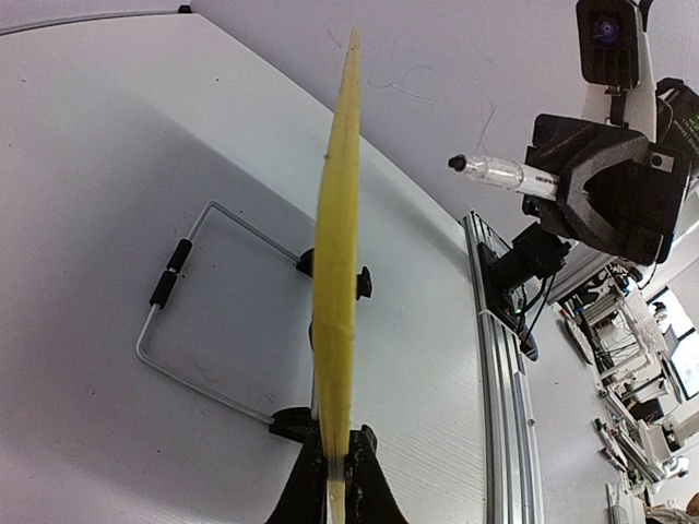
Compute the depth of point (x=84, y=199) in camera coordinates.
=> About 231 mm.
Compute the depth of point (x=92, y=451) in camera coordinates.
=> About 145 mm.
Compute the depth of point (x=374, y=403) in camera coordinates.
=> About 293 mm.
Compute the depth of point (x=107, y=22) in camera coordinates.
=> About 394 mm.
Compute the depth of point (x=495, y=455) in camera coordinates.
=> About 336 mm.
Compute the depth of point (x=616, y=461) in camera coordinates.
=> About 537 mm.
